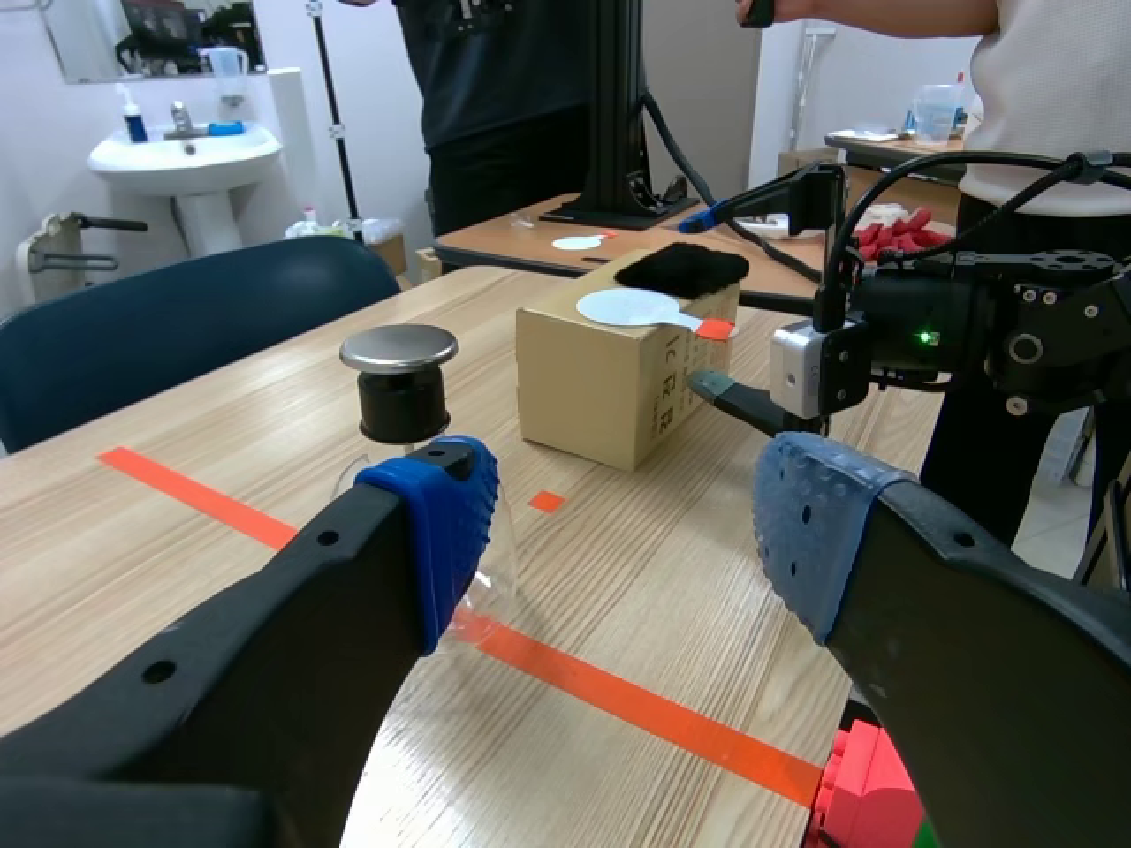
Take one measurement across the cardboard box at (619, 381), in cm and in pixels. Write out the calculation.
True size ~ 13.4 cm
Edge pixels: (544, 299), (668, 436)
Size in the image = sqrt((668 - 544)**2 + (436 - 299)**2) = 185 px
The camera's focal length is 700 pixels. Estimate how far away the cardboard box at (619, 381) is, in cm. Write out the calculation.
Depth = focal length * true size / size in the image = 700 * 13.4 / 185 = 50.7 cm
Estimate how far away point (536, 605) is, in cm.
37.7
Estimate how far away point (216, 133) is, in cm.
228.3
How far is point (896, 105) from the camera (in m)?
2.794
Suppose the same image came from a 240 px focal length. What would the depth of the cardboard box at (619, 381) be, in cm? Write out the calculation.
Depth = focal length * true size / size in the image = 240 * 13.4 / 185 = 17.4 cm
